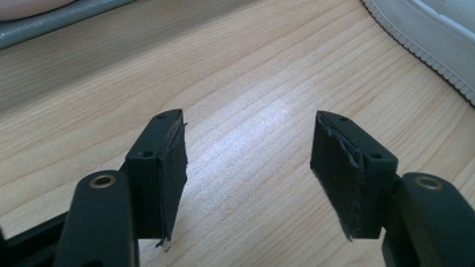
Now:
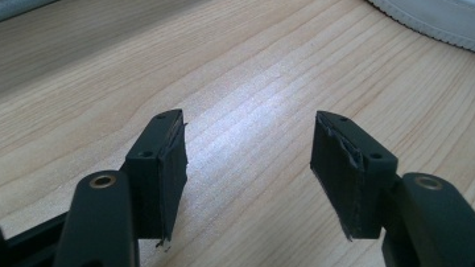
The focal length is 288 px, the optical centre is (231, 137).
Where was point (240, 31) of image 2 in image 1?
[252, 42]
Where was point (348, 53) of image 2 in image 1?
[347, 63]
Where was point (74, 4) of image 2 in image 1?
[111, 18]
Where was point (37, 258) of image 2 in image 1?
on the gripper
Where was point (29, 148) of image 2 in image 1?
[74, 135]
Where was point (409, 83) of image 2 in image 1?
[401, 90]
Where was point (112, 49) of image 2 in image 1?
[142, 55]
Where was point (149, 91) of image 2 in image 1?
[173, 91]
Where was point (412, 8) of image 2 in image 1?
[405, 25]
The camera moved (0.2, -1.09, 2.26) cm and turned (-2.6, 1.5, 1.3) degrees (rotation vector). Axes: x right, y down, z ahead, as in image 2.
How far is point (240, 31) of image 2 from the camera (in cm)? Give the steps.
In image 1: (252, 42)
Lens distortion: small
Corrected for the turn = (252, 42) rotated by (2.6, -1.5, -1.3) degrees = (242, 27)
Parallax in y = 27 - 31 = -4 px, too small to triangulate
Depth ≈ 17.1 cm
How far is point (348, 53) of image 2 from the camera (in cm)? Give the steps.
In image 1: (347, 63)
Lens distortion: small
Corrected for the turn = (347, 63) rotated by (2.6, -1.5, -1.3) degrees = (338, 47)
Parallax in x = 338 - 348 = -10 px
Pixels from centre = 338 - 231 = 107 px
Depth = (focal length × move right - pixels from centre × move ahead) / parallax = (288 × 0.2 - 107 × 2.26) / (-10) = (57.6 - 241.82) / (-10) = -184.22 / (-10) = 18.4 cm
